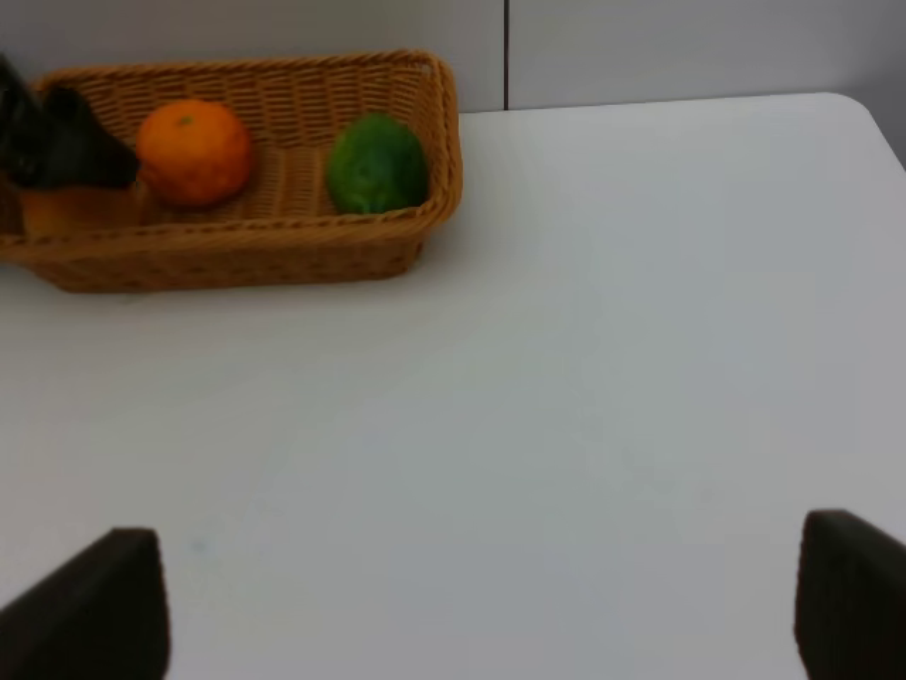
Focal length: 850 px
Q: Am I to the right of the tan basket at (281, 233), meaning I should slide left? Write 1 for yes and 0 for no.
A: 1
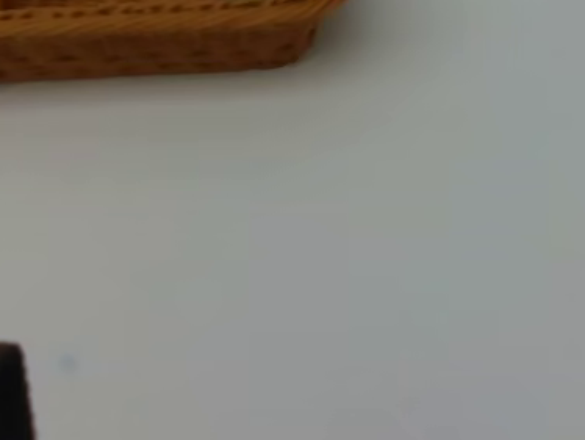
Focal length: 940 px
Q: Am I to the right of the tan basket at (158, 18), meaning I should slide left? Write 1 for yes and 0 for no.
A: 1
